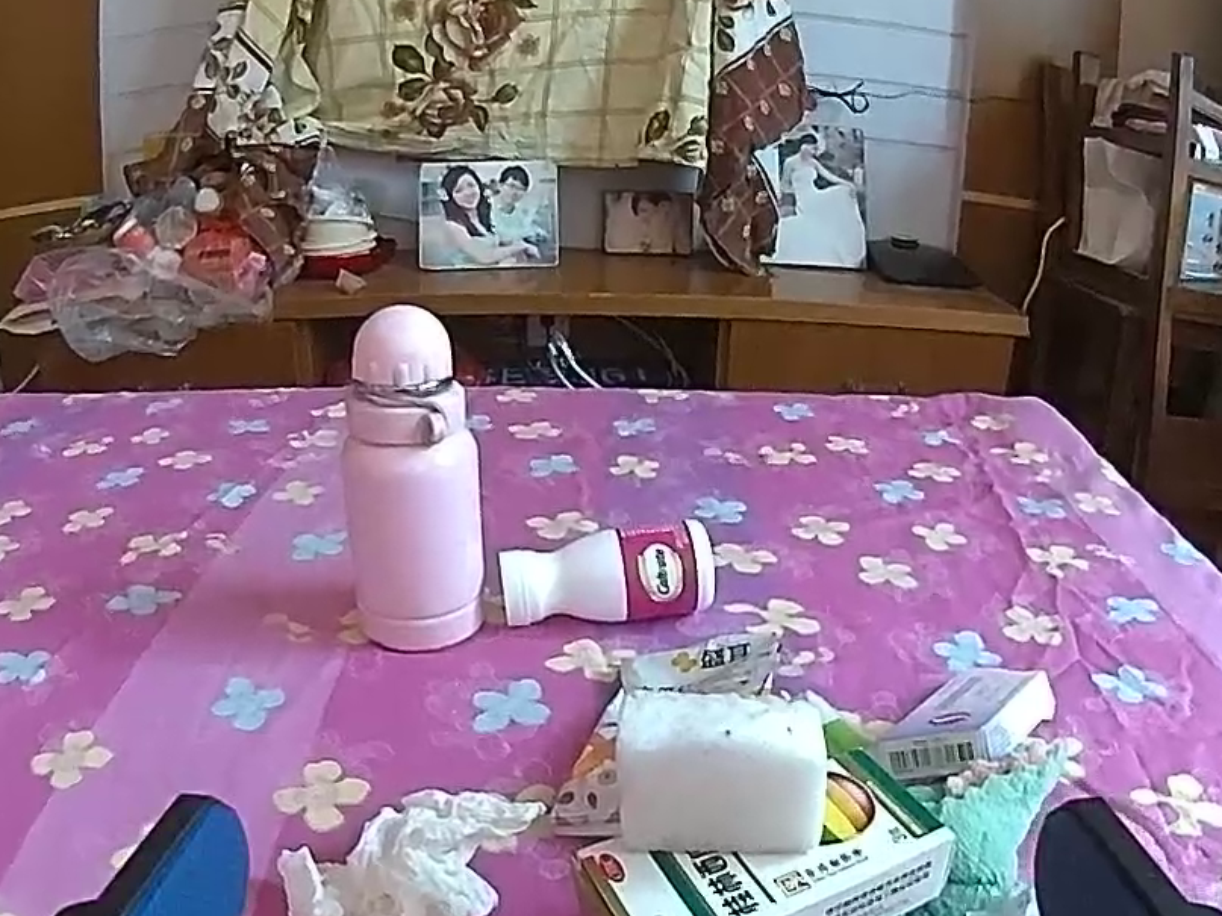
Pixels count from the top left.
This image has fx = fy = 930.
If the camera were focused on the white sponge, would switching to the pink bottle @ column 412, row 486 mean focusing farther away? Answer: yes
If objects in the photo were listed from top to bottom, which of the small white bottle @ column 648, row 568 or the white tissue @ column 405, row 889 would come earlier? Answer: the small white bottle
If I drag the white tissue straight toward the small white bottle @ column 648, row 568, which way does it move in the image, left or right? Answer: right
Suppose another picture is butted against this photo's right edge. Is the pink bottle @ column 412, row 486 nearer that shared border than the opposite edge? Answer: no
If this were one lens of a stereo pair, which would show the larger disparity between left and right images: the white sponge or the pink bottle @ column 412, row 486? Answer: the white sponge
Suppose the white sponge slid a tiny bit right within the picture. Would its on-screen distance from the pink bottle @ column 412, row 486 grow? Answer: yes
